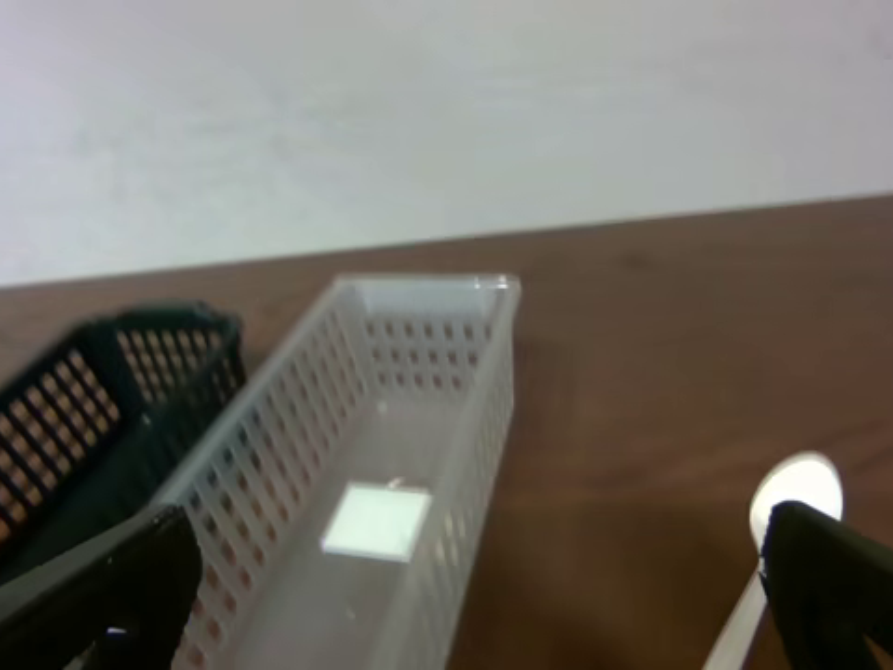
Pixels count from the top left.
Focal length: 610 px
Q: Which way should the black basket at (58, 456) slide to get closer to the centre of the photo, right or left?
A: right
Q: In the camera's view, would moving the gripper a little to the right bring it sideways nearer to the white spoon at (802, 481)?
A: yes
Q: Rotate the picture 90 degrees clockwise: which edge, top or bottom, is the white spoon at (802, 481) now closer to?
A: bottom
Q: Which half of the photo would you search to find the white handle at (748, 603), right or left?
A: right
Q: If you push the white handle at (748, 603) sideways from its right side, as seen from the camera, does it move away from the gripper or toward the gripper?
A: toward the gripper
Q: The black basket at (58, 456) never gets reached by a sideways scan starting at the image centre if the scan goes which way, left or right?
A: right
